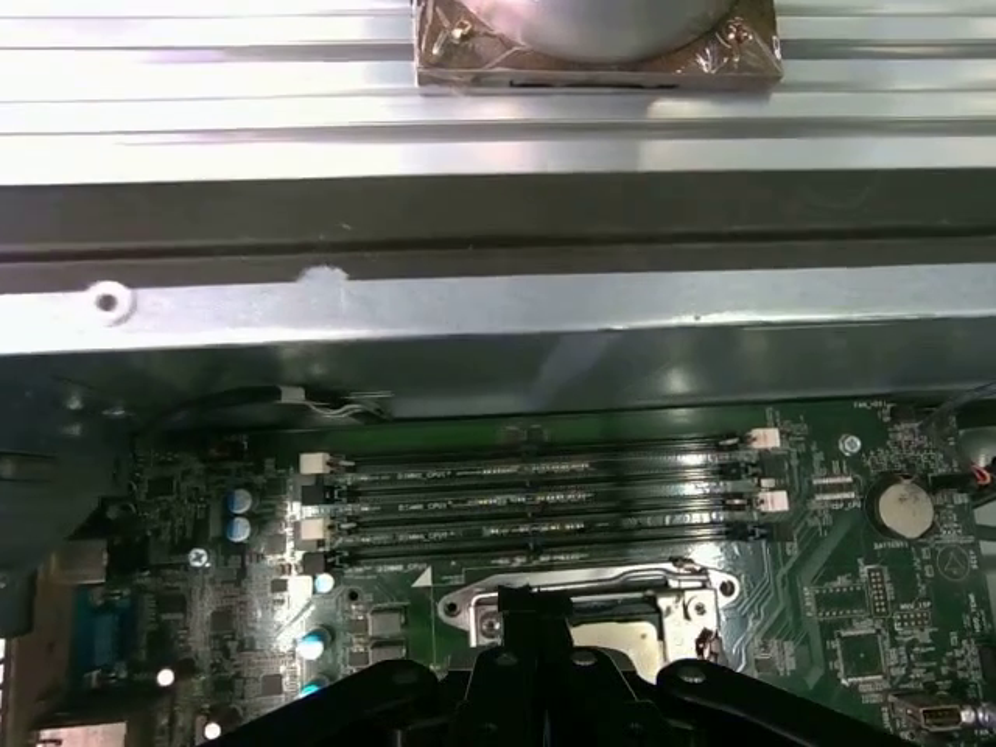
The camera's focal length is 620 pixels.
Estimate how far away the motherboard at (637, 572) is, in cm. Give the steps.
Physical size ≈ 29.7 cm
Endpoints: (107, 575), (982, 571)
Apparent size = √((982 - 107)² + (575 - 571)²) = 875 px
Distance = focal length · physical size / apparent size = 620 · 29.7 / 875 = 21.0 cm
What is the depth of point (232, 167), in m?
0.25
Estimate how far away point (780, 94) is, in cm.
27.5
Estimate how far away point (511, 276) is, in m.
0.07
